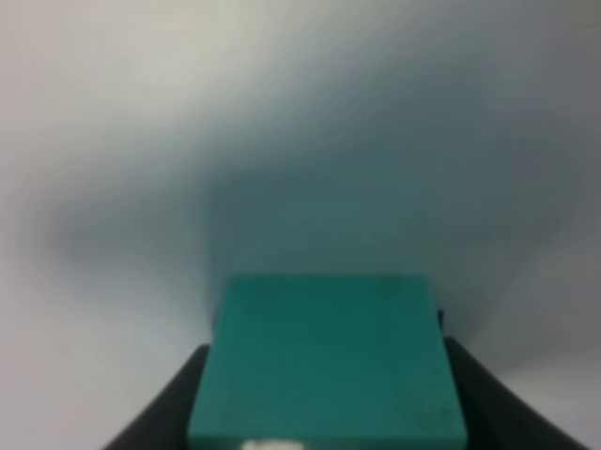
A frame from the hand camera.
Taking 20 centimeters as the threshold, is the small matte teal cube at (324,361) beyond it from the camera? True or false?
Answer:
false
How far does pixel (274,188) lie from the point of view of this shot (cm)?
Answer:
10.8 centimeters
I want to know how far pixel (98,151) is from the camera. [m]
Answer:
0.106 meters
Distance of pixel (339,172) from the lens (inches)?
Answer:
4.2 inches
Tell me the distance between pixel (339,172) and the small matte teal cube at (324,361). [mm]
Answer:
34 millimeters
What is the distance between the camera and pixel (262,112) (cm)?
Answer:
10.1 centimeters
